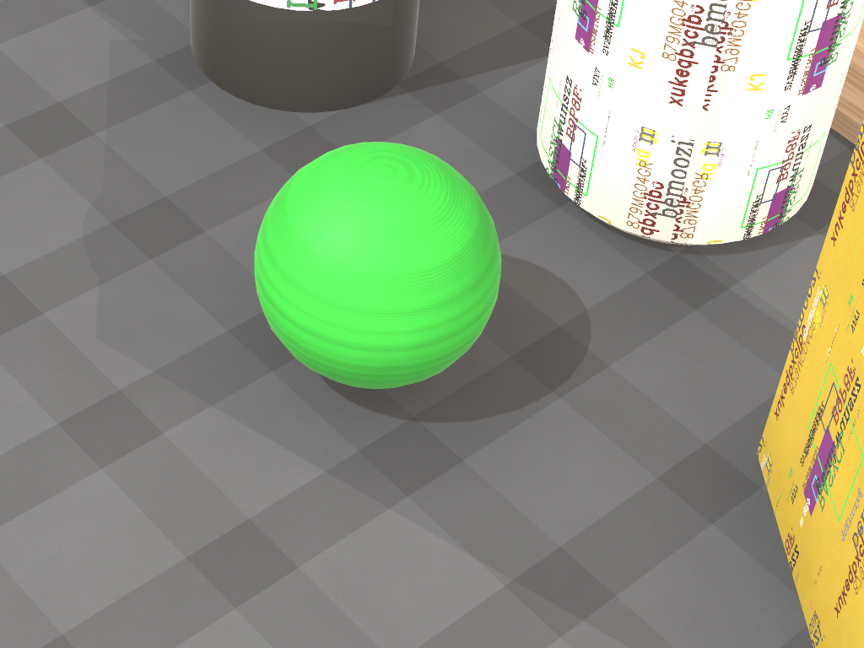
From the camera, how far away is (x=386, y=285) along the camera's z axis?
17.81 inches

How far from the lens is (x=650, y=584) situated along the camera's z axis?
1.505 ft

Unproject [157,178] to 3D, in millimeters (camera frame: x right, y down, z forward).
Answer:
(-85, -45, 553)

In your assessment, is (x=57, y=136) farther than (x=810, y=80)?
Yes

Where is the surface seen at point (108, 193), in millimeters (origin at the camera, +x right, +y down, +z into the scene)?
(-99, -40, 547)

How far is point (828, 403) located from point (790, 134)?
114 millimetres

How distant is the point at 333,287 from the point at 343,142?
0.129 metres

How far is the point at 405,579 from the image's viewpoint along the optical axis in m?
0.453

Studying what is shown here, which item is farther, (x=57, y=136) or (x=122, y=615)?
(x=57, y=136)

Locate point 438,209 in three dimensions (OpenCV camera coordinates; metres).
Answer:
(0.002, -0.029, 0.459)

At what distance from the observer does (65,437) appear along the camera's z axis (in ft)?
1.566

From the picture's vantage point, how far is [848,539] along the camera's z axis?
1.387 feet

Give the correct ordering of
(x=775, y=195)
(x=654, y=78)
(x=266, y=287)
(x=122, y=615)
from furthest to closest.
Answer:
(x=775, y=195)
(x=654, y=78)
(x=266, y=287)
(x=122, y=615)

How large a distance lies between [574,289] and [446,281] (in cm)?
8.5

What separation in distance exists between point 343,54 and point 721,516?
0.641 feet

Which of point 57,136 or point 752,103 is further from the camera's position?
point 57,136

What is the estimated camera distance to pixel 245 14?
0.560 m

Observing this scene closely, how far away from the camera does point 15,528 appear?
455 millimetres

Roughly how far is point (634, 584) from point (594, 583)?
0.010 metres

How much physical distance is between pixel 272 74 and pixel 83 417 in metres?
0.144

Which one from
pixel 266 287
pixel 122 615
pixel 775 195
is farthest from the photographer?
pixel 775 195

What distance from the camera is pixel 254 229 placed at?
54.1cm

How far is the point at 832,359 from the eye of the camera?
0.432m
